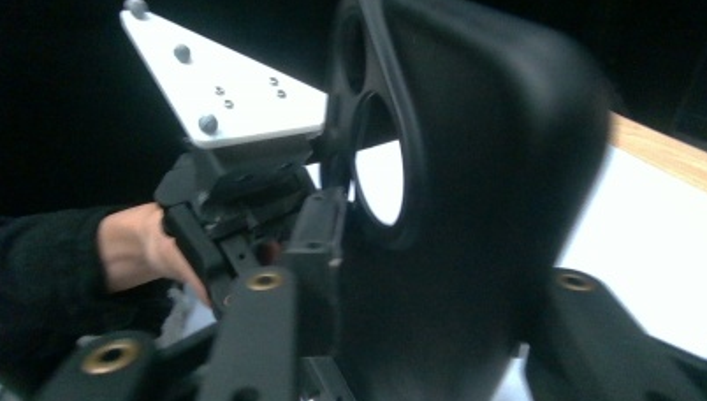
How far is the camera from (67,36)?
2.480 ft

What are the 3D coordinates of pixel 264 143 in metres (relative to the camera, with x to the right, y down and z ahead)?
(-0.038, -0.024, 0.162)

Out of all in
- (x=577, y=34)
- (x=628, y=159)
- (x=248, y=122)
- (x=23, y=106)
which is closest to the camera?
(x=248, y=122)

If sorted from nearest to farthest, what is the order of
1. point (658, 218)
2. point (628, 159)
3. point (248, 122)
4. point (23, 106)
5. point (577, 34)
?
point (248, 122), point (658, 218), point (628, 159), point (23, 106), point (577, 34)

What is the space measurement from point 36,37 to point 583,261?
3.227 feet

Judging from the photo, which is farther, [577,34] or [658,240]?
[577,34]

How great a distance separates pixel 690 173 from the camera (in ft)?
1.353

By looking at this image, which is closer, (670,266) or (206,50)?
(206,50)

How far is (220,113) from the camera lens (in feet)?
0.478

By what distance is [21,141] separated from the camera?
822 millimetres

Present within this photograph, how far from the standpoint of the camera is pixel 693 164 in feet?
1.393

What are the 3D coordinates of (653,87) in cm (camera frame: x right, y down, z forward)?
(98.5, -37.3, 123.3)

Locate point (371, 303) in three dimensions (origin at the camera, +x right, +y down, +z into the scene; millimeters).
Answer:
(7, 37, 136)

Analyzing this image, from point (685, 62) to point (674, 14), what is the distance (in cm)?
14.7

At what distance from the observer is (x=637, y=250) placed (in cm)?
32.3

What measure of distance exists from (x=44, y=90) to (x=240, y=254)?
0.892 metres

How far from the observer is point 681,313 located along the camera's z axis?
27.2 cm

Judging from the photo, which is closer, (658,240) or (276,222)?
(276,222)

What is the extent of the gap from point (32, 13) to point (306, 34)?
531 mm

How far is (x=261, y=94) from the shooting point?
15.7cm

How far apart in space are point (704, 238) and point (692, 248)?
0.020m

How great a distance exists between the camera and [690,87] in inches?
46.29

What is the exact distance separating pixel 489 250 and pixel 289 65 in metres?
0.948
